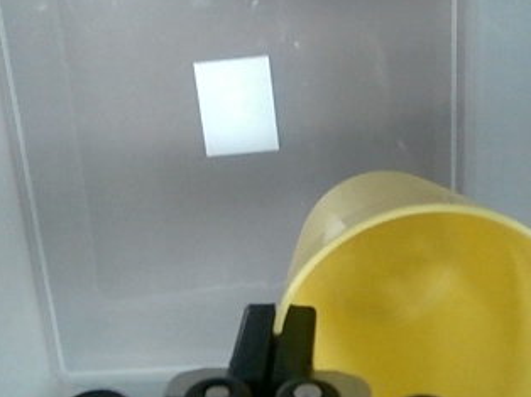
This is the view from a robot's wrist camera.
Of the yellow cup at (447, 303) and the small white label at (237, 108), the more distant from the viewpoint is the small white label.
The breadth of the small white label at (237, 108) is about 35 mm.
